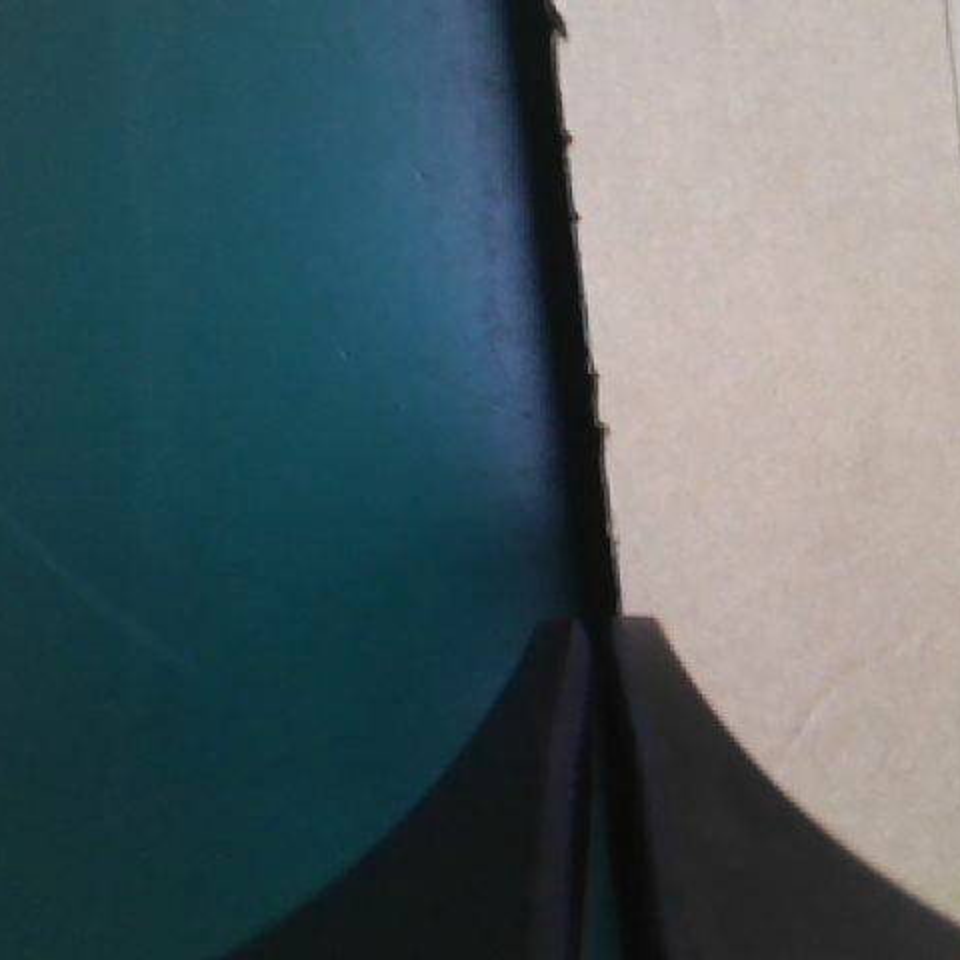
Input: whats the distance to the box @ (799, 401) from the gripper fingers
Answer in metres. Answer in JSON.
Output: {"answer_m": 0.112}
